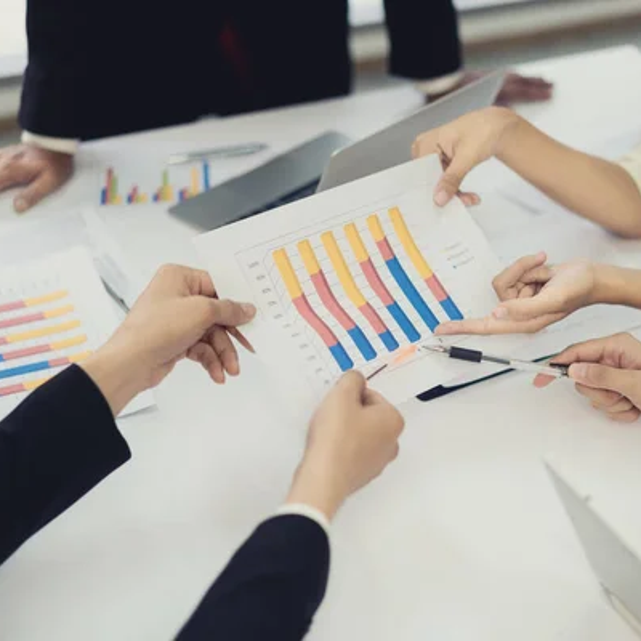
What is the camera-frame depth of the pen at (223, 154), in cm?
147.3
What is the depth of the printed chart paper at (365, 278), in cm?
102.3
